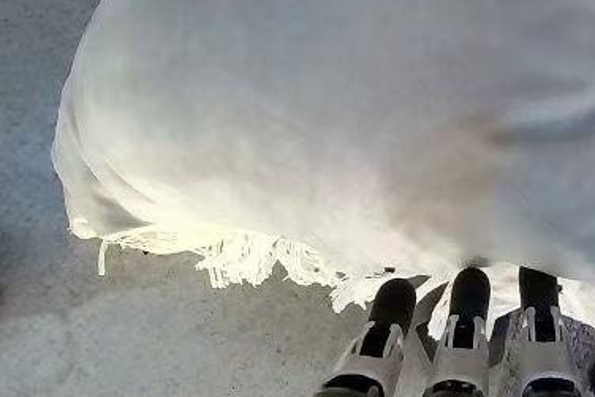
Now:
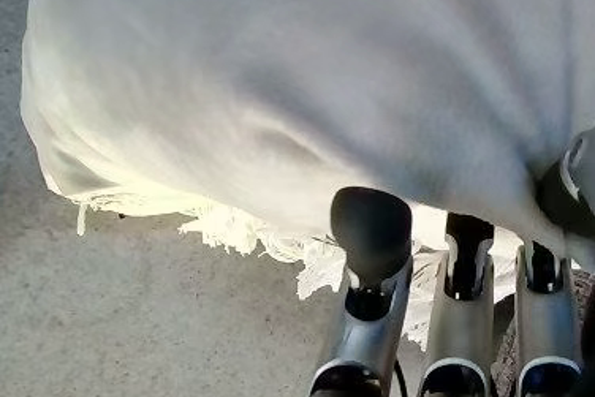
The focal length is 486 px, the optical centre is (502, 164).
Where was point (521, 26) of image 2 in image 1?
[515, 63]
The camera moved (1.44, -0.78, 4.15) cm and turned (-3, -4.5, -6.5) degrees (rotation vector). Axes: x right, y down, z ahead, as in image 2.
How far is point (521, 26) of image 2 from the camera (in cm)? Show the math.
In image 1: (515, 63)
Lens distortion: small
With the camera's turn undone = (515, 63) rotated by (3, 4.5, 6.5) degrees = (567, 40)
Shift in x = 567 − 521 = 46 px
Pixels from centre = 567 − 502 = 65 px
Depth = (focal length × move right − pixels from centre × move ahead) / shift = (486 × 1.44 − 65 × 4.15) / 46 = (699.84 − 269.75) / 46 = 430.09 / 46 = 9.3 cm
